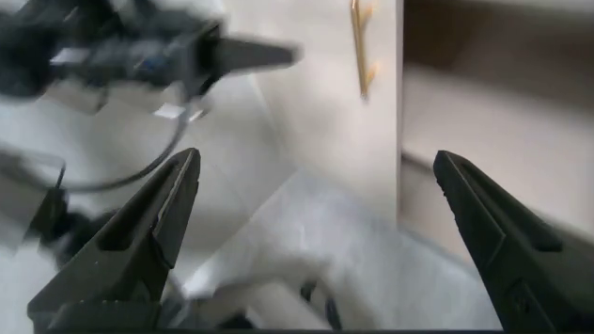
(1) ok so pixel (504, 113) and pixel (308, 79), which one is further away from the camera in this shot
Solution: pixel (308, 79)
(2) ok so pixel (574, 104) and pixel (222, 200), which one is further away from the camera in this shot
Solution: pixel (222, 200)
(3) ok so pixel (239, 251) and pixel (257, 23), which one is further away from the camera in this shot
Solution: pixel (239, 251)
